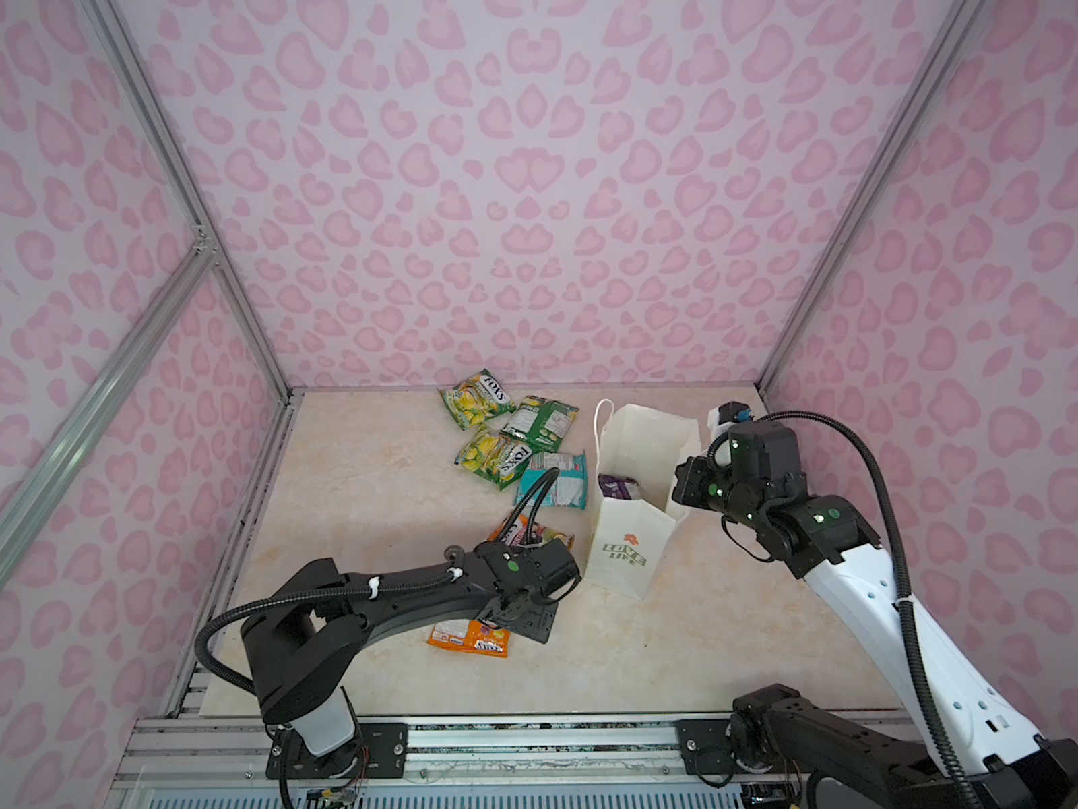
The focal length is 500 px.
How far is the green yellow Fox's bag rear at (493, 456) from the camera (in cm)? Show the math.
Real span ≈ 10.7 cm
Opposite edges: (481, 478), (505, 434)
Span in pixels = √((505 - 481)² + (478 - 434)²) = 50 px
Depth = focal length × real span / span in pixels = 500 × 10.7 / 50 = 107.0 cm
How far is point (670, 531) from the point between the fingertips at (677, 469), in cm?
10.4
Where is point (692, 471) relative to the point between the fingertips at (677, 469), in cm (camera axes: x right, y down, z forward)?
-1.9, -0.6, -10.7
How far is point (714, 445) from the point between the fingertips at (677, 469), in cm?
13.8
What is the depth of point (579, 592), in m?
0.91
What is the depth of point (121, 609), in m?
0.75
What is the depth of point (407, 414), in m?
1.18
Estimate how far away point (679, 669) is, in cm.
82.5
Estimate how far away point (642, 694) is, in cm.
80.8
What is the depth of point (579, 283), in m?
1.06
